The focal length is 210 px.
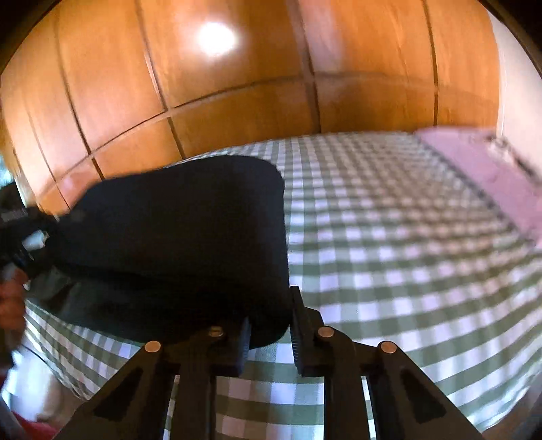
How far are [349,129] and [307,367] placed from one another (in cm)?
52.8

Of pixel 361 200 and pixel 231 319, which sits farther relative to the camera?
pixel 361 200

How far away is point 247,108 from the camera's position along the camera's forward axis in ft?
1.399

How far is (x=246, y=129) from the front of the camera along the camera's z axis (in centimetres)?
46.2

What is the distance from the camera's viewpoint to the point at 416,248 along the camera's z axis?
16.6cm

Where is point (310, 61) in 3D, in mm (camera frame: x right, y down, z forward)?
(88, -388, 340)

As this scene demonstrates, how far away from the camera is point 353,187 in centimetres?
26.4

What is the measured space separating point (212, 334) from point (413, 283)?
155 millimetres

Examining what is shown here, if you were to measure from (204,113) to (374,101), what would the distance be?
0.417 m

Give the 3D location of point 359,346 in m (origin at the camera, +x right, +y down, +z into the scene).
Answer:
(0.035, 0.045, 0.070)

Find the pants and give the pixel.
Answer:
(180, 230)

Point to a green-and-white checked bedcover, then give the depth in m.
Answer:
[390,253], 0.171 m

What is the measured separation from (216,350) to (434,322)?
15.0 cm

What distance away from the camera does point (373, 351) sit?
67 mm

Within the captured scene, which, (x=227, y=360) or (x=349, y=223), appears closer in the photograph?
(x=227, y=360)

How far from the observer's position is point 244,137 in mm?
477

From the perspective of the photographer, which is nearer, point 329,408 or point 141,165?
point 329,408

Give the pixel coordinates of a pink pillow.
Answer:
(480, 176)

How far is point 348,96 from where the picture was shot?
0.389m

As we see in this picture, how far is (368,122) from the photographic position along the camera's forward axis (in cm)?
42.7
